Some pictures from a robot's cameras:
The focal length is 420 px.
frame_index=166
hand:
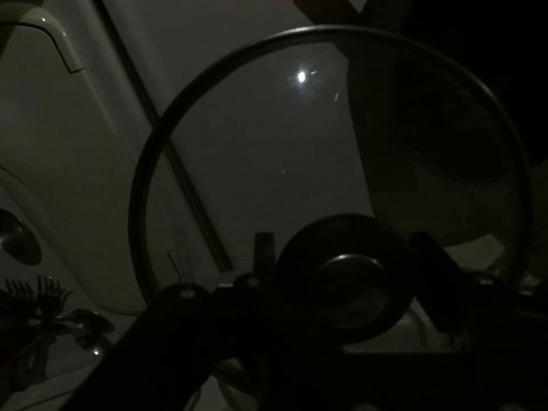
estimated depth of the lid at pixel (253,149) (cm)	43.4
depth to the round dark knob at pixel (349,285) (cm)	14.9
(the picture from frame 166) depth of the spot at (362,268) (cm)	14.9
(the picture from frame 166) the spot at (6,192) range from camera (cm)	41.2
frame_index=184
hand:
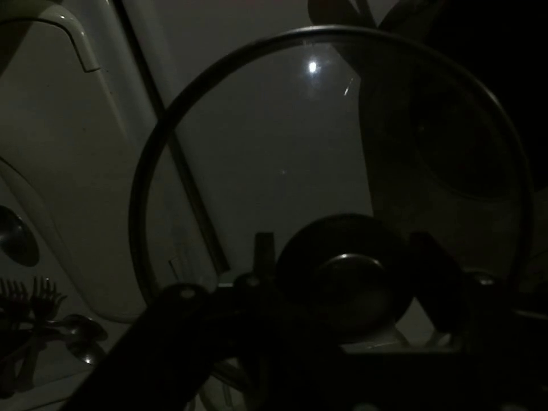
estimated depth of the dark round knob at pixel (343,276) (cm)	14.8
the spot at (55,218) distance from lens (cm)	41.8
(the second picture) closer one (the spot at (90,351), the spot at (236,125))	spot at (236,125)
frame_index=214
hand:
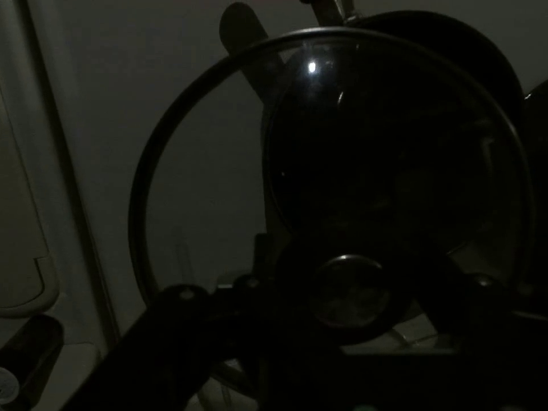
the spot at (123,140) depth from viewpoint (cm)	39.5
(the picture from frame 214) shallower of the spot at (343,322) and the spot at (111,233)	spot at (343,322)
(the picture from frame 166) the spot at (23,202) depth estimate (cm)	41.6
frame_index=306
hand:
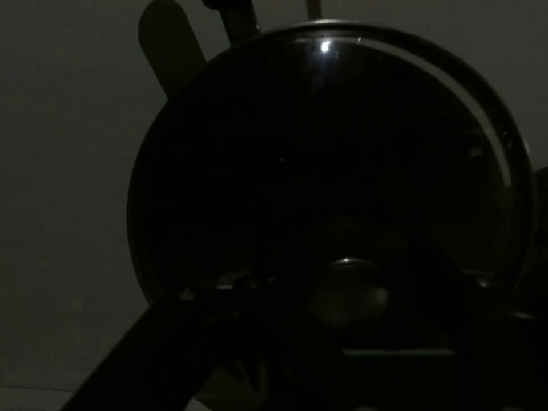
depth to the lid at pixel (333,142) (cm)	18.6
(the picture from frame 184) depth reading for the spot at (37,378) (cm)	49.6
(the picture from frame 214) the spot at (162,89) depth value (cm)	38.0
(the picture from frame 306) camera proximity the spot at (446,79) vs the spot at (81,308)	spot at (446,79)
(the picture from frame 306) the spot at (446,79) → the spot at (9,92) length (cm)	29.0
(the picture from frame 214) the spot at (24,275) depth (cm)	43.2
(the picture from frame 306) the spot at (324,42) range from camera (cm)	18.3
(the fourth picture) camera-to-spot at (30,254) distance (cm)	34.1
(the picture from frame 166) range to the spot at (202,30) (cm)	38.2
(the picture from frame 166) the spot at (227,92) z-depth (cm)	40.5
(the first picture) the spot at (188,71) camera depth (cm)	39.5
